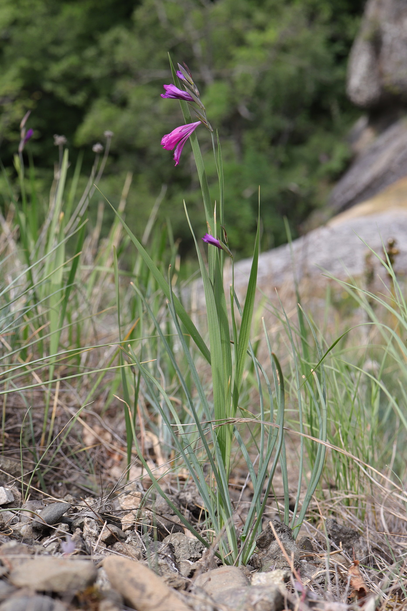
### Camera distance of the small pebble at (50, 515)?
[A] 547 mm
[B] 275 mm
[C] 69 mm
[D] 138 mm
A

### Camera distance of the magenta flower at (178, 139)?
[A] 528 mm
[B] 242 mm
A

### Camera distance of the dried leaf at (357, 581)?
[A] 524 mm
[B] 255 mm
A

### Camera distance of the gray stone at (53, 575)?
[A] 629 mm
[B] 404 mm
B

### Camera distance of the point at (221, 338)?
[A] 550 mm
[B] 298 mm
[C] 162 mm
A

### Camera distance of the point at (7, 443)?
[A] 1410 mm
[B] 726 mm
B

